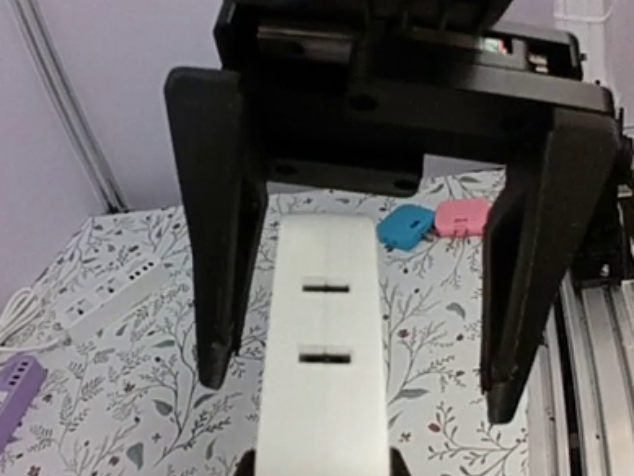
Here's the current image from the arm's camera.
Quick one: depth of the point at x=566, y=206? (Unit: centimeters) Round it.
~13 cm.

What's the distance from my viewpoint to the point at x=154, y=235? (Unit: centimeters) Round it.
~83 cm.

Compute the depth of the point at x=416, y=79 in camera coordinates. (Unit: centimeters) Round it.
~13 cm.

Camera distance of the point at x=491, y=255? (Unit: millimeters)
~171 mm.

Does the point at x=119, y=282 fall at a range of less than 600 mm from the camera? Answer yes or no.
No.

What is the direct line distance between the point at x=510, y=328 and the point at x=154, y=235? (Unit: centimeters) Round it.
~75 cm.

